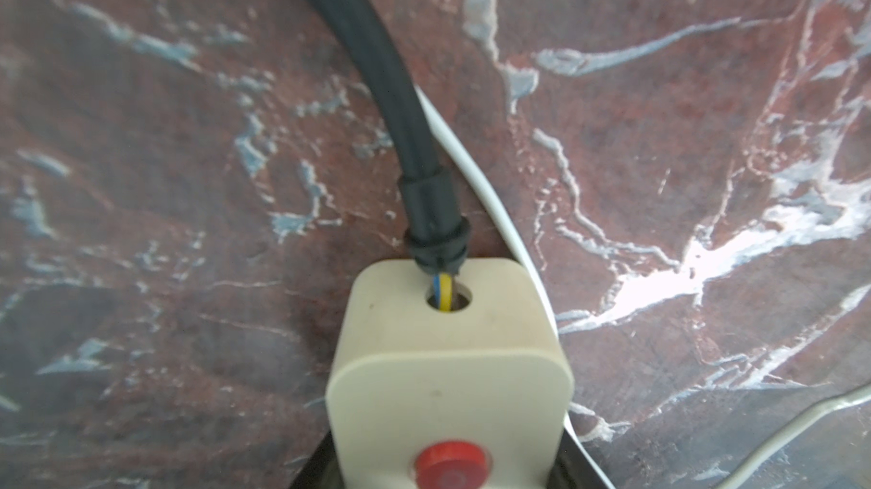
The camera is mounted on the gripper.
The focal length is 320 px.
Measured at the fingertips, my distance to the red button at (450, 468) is 0.030 m.
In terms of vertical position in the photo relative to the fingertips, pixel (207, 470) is further down.
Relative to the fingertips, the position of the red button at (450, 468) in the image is lower.
